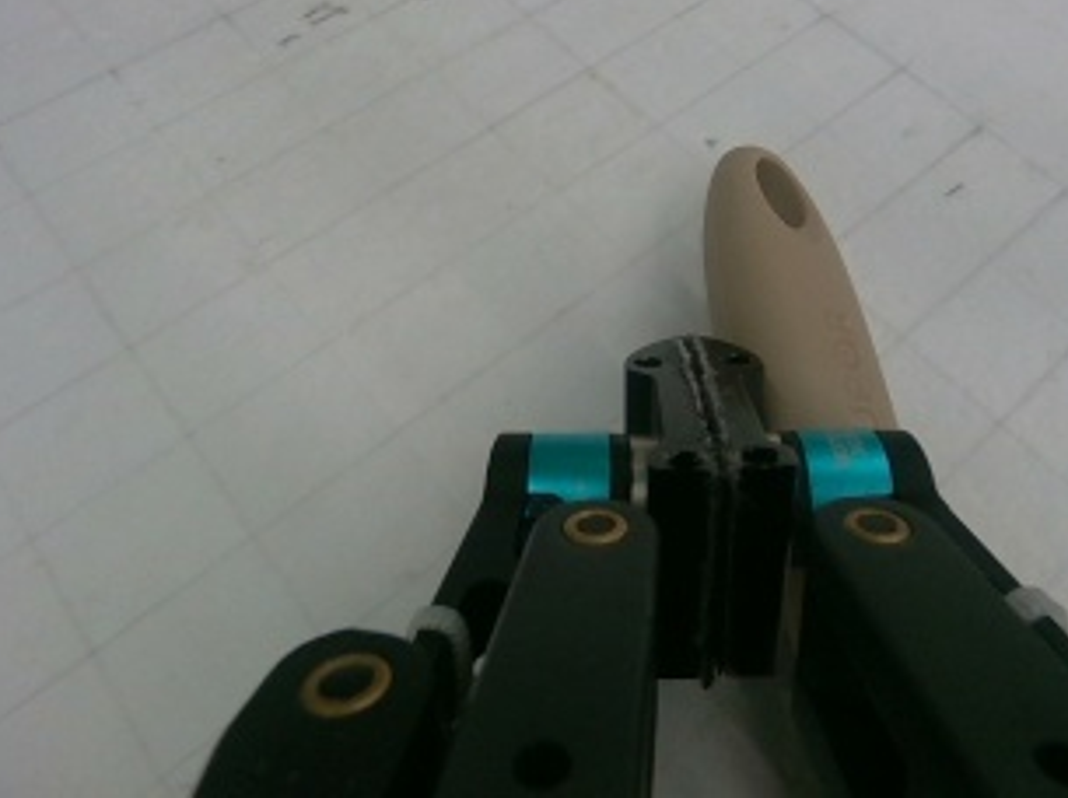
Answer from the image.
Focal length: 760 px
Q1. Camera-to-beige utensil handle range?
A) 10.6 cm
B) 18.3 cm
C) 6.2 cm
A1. A

